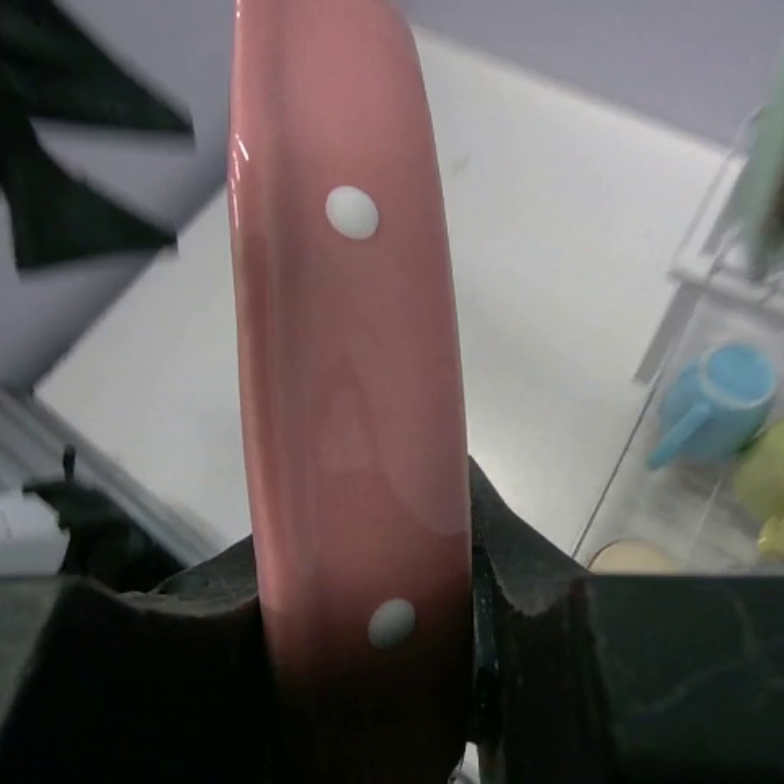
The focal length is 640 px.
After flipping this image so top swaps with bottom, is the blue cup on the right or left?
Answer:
Right.
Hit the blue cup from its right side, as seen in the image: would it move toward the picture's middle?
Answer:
Yes.
